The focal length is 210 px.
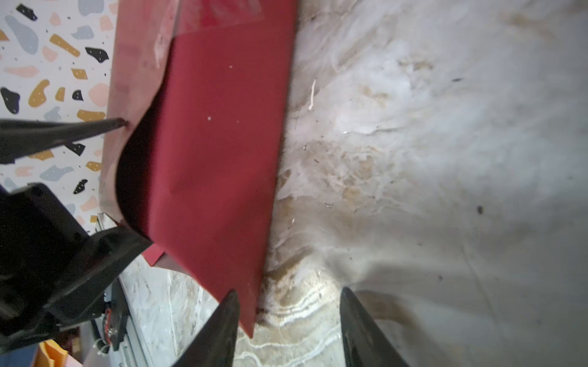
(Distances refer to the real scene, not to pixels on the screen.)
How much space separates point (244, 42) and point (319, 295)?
0.138m

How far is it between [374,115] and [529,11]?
0.194ft

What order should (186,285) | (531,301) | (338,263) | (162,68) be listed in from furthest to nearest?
(186,285), (338,263), (162,68), (531,301)

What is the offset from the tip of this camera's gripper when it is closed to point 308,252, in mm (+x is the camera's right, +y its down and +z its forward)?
(12, -11, 29)

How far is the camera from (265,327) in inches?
5.51

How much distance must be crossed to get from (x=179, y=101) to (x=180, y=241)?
5.9 cm

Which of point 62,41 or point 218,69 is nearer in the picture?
point 218,69

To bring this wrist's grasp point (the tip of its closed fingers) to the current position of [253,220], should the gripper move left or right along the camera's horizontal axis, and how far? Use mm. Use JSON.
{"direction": "left", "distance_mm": 22}

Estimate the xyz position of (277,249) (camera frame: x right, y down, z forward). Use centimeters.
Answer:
(-0.8, 4.3, 13.9)

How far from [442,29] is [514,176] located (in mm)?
65

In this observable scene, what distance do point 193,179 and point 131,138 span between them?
0.113 feet

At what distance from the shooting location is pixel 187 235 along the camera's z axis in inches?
3.83

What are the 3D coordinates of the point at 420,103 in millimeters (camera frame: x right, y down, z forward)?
(59, -33, 93)

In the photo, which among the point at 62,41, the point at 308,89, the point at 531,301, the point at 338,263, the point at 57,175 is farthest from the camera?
the point at 57,175

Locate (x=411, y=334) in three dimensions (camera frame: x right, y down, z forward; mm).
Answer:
(52, 61, 87)

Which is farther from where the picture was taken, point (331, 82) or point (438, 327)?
point (331, 82)

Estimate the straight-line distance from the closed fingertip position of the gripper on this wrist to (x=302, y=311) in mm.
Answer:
37

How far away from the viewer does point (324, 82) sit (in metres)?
0.128

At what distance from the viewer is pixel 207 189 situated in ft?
0.340

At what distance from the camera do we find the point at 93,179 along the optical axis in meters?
0.577

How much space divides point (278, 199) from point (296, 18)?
0.121m

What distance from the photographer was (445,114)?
87 mm

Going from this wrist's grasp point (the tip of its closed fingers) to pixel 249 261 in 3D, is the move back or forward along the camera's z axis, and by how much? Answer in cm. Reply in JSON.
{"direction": "forward", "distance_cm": 3.6}

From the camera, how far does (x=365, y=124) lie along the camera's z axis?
10.8 cm

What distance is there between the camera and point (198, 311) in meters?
0.197

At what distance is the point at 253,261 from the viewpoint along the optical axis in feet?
0.440

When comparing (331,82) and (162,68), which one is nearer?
(162,68)
